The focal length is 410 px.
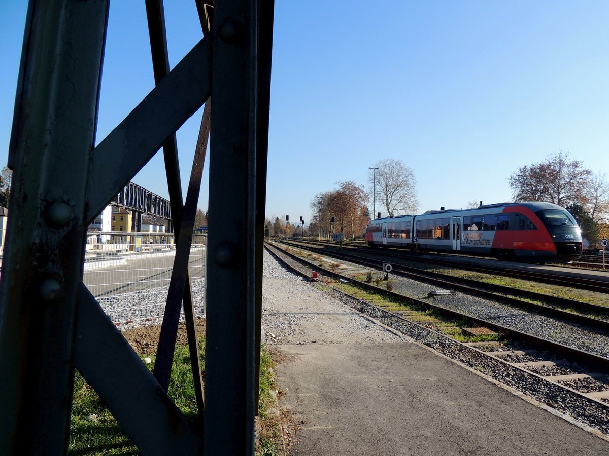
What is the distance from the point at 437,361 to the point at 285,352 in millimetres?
2202

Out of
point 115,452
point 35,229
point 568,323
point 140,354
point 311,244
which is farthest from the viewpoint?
point 311,244

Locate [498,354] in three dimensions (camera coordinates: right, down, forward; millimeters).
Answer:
(3136, 2059, 6562)

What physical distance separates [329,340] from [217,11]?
6358mm

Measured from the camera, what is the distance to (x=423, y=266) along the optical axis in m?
21.7

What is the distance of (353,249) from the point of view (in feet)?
133

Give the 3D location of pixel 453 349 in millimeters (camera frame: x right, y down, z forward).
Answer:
(2462, 2017, 6695)

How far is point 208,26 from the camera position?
2.27 m

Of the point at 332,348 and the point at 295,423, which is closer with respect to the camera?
the point at 295,423

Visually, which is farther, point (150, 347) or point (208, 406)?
point (150, 347)

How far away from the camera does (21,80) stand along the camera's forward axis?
1.01 metres

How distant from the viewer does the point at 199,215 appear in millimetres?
67812

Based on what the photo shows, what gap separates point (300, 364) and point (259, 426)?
213 cm

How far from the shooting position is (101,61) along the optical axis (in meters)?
1.05

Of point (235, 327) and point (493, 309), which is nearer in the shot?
point (235, 327)

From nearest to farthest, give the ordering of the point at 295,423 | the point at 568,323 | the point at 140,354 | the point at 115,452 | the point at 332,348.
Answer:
the point at 115,452 < the point at 295,423 < the point at 140,354 < the point at 332,348 < the point at 568,323

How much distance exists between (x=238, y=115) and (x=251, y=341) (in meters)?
0.60

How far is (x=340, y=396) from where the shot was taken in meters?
4.38

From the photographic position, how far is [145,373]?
100 cm

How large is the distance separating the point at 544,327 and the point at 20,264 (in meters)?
9.63

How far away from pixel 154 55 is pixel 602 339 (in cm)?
889

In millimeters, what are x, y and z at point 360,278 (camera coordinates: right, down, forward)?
(2345, 2152, 17094)

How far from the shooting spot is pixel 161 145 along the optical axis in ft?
3.45
